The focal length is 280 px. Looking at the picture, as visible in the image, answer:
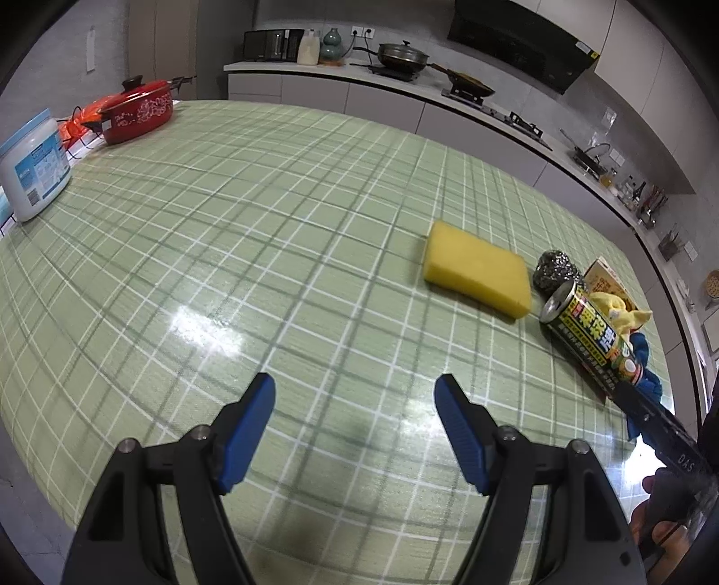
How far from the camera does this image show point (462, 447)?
0.265ft

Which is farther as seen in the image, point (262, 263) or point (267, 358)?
point (262, 263)

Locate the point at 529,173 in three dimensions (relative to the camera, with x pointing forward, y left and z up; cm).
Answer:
(121.4, -105.0, 78.0)

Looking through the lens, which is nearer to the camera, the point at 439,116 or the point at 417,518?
the point at 417,518

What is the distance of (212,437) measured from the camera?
7.0 centimetres

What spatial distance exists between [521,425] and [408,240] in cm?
19.1

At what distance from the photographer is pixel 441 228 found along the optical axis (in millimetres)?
230

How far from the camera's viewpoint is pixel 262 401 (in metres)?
0.099

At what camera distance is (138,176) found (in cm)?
25.4

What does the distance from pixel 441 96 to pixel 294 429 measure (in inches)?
64.09

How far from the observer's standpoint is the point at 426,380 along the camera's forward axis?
0.175 meters

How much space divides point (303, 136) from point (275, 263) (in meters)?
0.264

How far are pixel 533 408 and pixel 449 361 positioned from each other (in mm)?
88

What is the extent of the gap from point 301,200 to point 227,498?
25.6cm

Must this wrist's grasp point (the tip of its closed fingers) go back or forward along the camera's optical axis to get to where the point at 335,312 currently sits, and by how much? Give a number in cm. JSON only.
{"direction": "forward", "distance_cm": 6.2}

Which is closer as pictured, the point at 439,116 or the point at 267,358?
the point at 267,358

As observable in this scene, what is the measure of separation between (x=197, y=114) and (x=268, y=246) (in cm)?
45.3

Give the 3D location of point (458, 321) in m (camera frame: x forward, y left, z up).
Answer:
(0.207, -0.087, -0.012)

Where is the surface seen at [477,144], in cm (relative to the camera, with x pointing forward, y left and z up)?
(122.2, -71.7, 91.3)

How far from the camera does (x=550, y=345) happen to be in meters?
0.213

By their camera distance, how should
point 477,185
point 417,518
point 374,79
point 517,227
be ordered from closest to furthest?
point 417,518
point 517,227
point 477,185
point 374,79

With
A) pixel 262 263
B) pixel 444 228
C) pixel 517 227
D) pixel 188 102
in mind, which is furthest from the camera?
pixel 188 102

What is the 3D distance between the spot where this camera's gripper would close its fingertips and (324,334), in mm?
56

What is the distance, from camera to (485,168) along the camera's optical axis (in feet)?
1.362

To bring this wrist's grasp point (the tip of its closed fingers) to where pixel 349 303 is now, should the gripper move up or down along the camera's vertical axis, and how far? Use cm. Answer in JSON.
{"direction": "up", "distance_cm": 3.7}

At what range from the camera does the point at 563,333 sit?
19.2 cm

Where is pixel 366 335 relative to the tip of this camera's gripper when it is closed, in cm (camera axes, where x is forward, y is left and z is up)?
(5.5, -1.1, 1.5)
